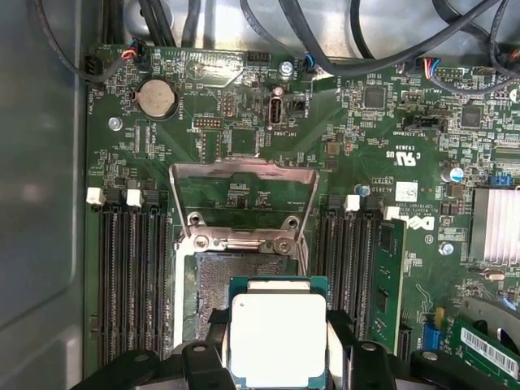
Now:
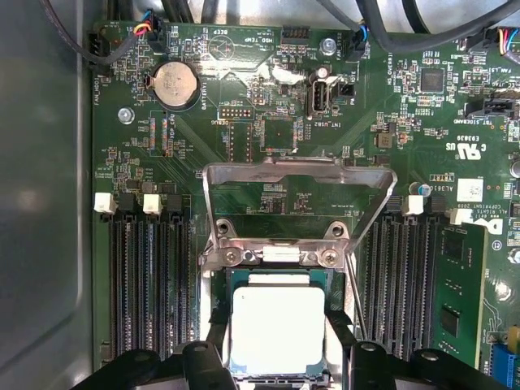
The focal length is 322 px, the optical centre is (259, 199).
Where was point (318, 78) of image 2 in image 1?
[275, 96]
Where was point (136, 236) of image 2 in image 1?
[122, 224]
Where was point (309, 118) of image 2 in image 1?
[270, 128]
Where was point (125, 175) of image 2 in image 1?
[114, 173]
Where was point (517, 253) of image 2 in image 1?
[445, 246]
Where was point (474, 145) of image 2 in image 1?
[410, 153]
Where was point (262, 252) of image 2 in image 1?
[226, 240]
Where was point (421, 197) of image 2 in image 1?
[358, 196]
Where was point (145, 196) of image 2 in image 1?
[129, 191]
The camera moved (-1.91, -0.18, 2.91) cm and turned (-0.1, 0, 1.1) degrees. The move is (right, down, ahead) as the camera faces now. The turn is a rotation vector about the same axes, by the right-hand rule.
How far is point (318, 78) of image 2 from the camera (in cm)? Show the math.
In image 1: (275, 96)
Lens distortion: small
With the camera's turn undone = (275, 96) rotated by (0.1, 0, -1.1) degrees = (273, 95)
Shift in x = 273 − 318 = -45 px
Pixels from centre = 273 − 259 = 14 px
Depth = (focal length × move right − pixels from centre × move ahead) ÷ shift = (322 × (-1.91) − 14 × 2.91) ÷ (-45) = (-615.02 − 40.74) ÷ (-45) = -655.76 ÷ (-45) = 14.6 cm
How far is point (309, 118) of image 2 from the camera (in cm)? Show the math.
In image 1: (270, 128)
Lens distortion: small
With the camera's turn undone = (270, 128) rotated by (0.1, 0, -1.1) degrees = (269, 127)
Shift in x = 269 − 309 = -40 px
Pixels from centre = 269 − 259 = 10 px
Depth = (focal length × move right − pixels from centre × move ahead) ÷ shift = (322 × (-1.91) − 10 × 2.91) ÷ (-40) = (-615.02 − 29.1) ÷ (-40) = -644.12 ÷ (-40) = 16.1 cm
